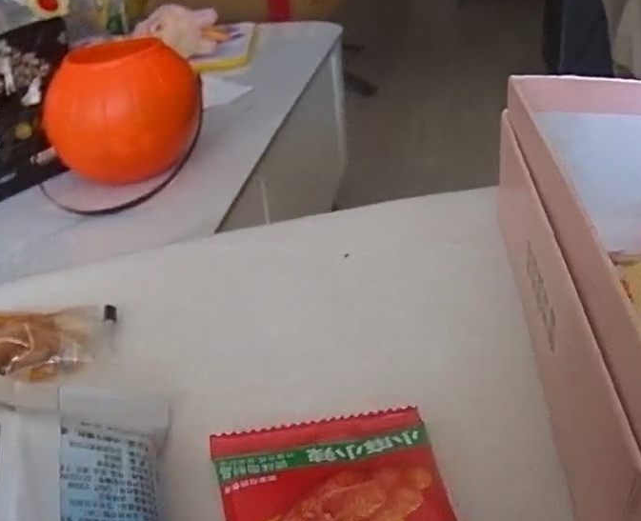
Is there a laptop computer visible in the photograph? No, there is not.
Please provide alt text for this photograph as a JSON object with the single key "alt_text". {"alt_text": "Packaged snacks and a pink box on a pale surface, with an orange round container on another white surface behind them."}
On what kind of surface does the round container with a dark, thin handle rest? It rests on a white tabletop or cabinet top.
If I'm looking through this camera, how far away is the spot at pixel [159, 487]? 0.195 m
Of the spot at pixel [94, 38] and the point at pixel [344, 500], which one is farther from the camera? the spot at pixel [94, 38]
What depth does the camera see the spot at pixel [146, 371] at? 0.241 m
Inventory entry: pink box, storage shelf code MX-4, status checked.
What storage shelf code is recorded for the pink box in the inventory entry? MX-4
